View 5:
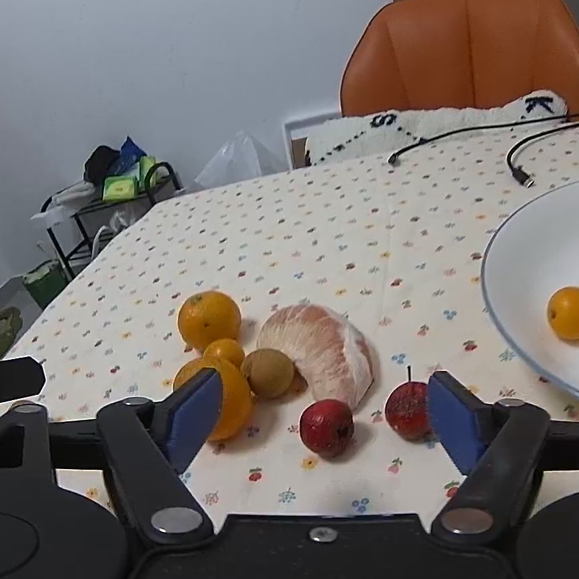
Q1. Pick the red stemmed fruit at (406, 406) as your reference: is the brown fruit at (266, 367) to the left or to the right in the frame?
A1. Left

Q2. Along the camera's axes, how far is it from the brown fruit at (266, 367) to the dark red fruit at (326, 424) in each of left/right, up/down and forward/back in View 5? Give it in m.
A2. 0.030 m to the right; 0.016 m down; 0.042 m back

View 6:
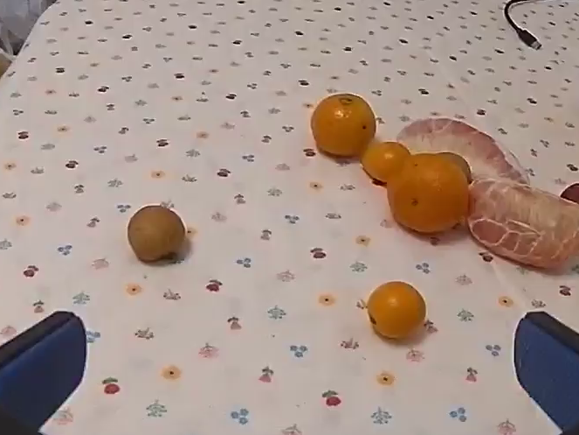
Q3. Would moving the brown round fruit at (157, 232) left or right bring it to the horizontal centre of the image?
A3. Right

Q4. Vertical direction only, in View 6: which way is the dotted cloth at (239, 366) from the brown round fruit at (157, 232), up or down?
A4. Down

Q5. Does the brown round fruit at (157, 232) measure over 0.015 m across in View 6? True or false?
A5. True

